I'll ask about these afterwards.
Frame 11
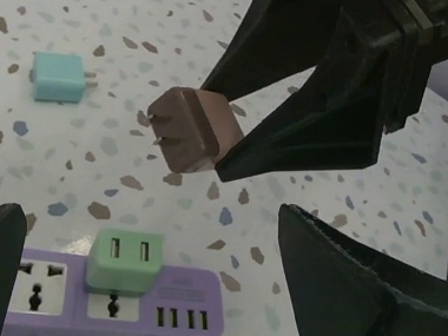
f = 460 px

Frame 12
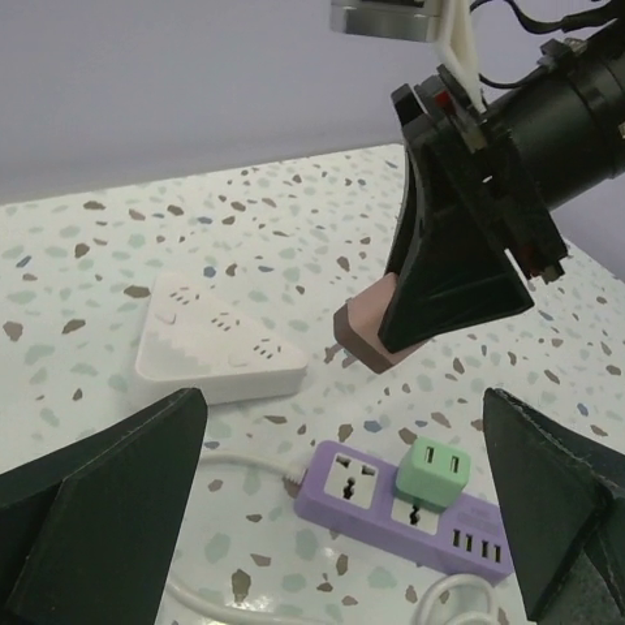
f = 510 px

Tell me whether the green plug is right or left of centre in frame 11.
Left.
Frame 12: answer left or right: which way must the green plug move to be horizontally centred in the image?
Left.
